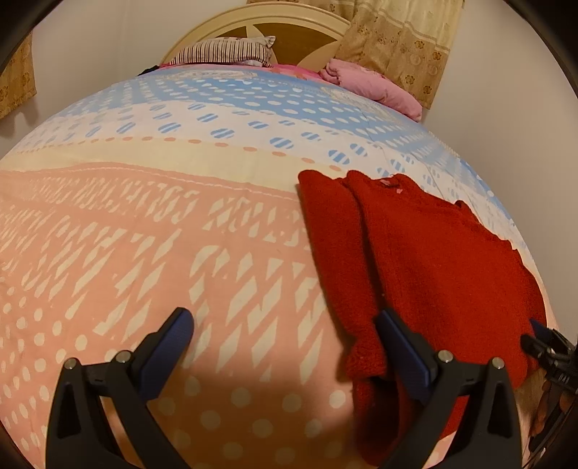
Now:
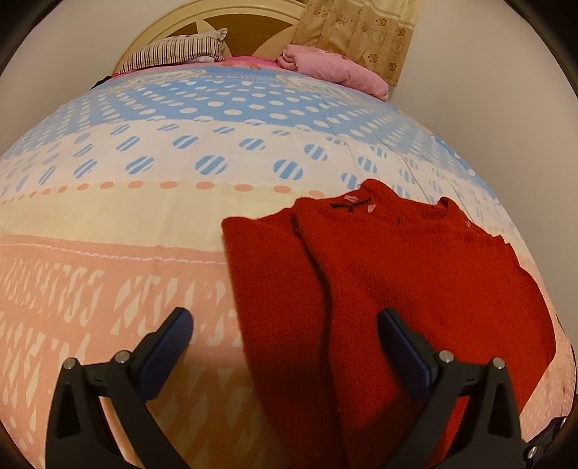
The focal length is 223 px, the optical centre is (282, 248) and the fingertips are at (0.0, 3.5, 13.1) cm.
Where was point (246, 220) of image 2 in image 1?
[318, 173]
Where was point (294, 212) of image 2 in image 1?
[346, 180]
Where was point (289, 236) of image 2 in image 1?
[344, 191]
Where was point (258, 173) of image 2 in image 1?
[317, 154]
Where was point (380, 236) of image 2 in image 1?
[406, 207]
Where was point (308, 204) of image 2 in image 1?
[357, 175]
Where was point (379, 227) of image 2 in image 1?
[405, 202]
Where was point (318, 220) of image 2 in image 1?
[364, 187]
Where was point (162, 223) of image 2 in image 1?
[248, 170]
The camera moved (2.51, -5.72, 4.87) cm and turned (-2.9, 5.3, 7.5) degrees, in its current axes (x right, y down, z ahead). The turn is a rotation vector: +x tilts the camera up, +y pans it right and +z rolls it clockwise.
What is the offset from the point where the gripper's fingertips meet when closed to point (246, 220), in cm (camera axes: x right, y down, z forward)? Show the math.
In image 1: (318, 173)
Lens distortion: too large to triangulate
Depth by eye ~ 13.6 cm
Right of the camera = (x - centre x) * depth / focal length = (246 - 282) * 13.6 / 223 = -2.2 cm
Down from the camera = (y - centre y) * depth / focal length = (220 - 248) * 13.6 / 223 = -1.7 cm
Offset = (right, down, depth) - fingertips = (-2.2, -1.7, 13.6) - (0.0, 3.5, 13.1) = (-2.2, -5.2, 0.5) cm
Between the fingers? no
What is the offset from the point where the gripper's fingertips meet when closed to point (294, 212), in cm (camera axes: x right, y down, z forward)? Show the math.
In image 1: (346, 180)
Lens distortion: too large to triangulate
Depth by eye ~ 15.5 cm
Right of the camera = (x - centre x) * depth / focal length = (294 - 282) * 15.5 / 223 = 0.8 cm
Down from the camera = (y - centre y) * depth / focal length = (212 - 248) * 15.5 / 223 = -2.5 cm
Offset = (right, down, depth) - fingertips = (0.8, -2.5, 15.5) - (0.0, 3.5, 13.1) = (0.8, -6.0, 2.4) cm
Between the fingers? no
